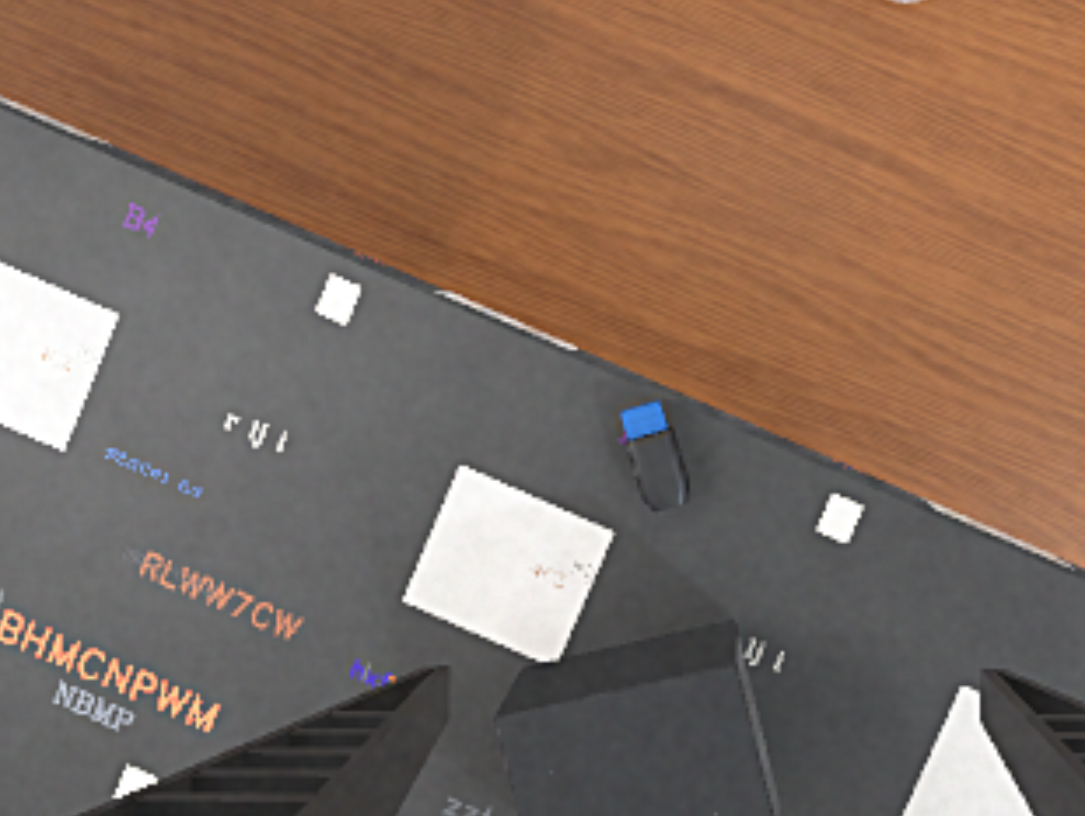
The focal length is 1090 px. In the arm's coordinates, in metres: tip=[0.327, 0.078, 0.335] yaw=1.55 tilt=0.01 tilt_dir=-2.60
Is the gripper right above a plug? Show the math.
Plug: pixel (656, 457)
Spot straight below the gripper: (716, 462)
Offset right in the picture: about -0.021 m
Offset up in the picture: about 0.004 m
Picture right, in the arm's axes = (cos(yaw), sin(yaw)) = (cos(1.55), sin(1.55)) = (0.021, 1.000)
Picture up, in the arm's axes = (-sin(yaw), cos(yaw)) = (-1.000, 0.021)
Move = offset right * picture right + offset up * picture up = -0.021 * (0.021, 1.000) + 0.004 * (-1.000, 0.021) = (-0.004, -0.021) m
Goal = tip + move = (0.327, 0.078) + (-0.004, -0.021) = (0.323, 0.057) m
Length of the move = sqrt((-0.004)^2 + (-0.021)^2) = 0.021 m
Lined up (within 0.02 m)? 0.021 >= 0.02, so no
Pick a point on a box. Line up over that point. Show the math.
Box: pixel (642, 761)
Spot straight below the gripper: (716, 462)
Offset right in the picture: about -0.024 m
Offset up in the picture: about -0.090 m
Picture right, in the arm's axes = (cos(yaw), sin(yaw)) = (cos(1.55), sin(1.55)) = (0.021, 1.000)
Picture up, in the arm's axes = (-sin(yaw), cos(yaw)) = (-1.000, 0.021)
Move = offset right * picture right + offset up * picture up = -0.024 * (0.021, 1.000) + (-0.090) * (-1.000, 0.021) = (0.089, -0.026) m
Goal = tip + move = (0.327, 0.078) + (0.089, -0.026) = (0.416, 0.052) m
Length of the move = sqrt(0.089^2 + (-0.026)^2) = 0.093 m
Already lined up (within 0.02 m)? 0.093 >= 0.02, so no
